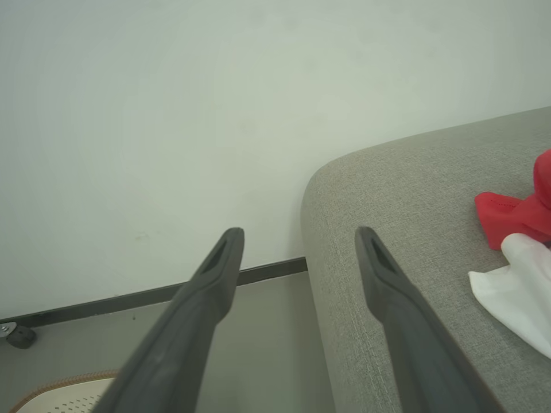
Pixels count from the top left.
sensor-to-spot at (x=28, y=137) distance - 54.3cm
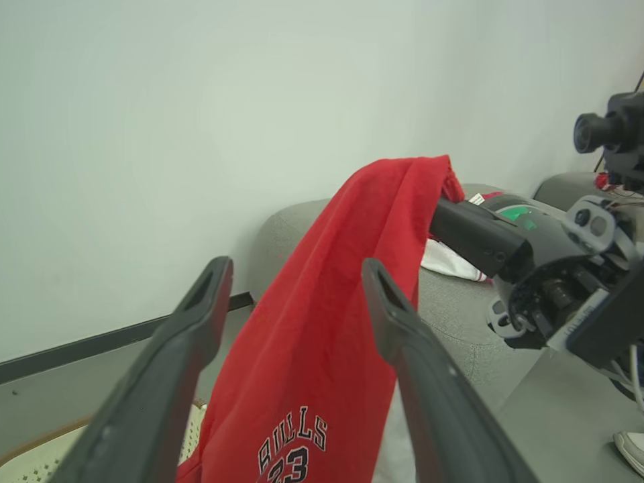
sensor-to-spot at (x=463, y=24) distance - 95.5cm
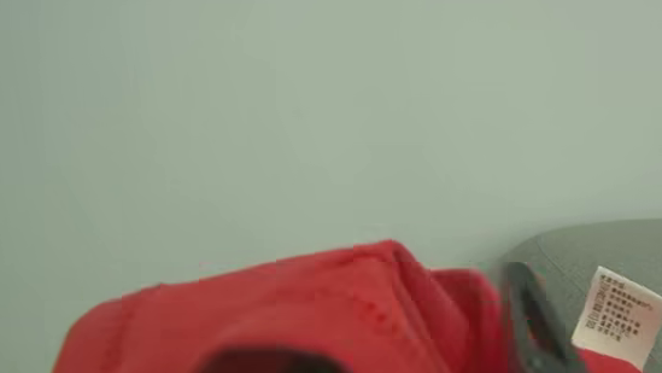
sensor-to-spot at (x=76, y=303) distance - 63.8cm
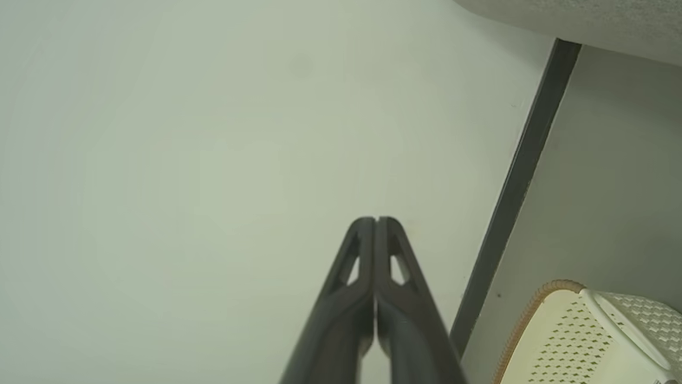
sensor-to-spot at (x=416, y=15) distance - 57.3cm
